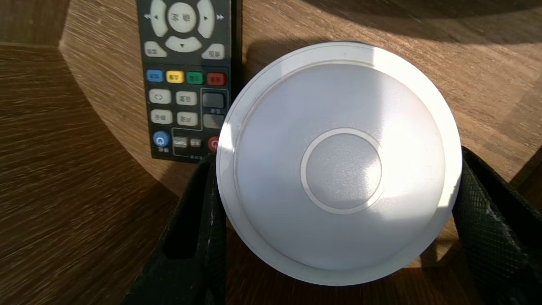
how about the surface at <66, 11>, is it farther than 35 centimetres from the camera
No
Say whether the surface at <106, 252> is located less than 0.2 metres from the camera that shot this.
Yes
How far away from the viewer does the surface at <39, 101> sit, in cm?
15.7
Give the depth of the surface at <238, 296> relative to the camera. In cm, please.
15.0
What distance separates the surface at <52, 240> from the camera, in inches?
4.8
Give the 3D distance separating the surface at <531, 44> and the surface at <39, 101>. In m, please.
0.236
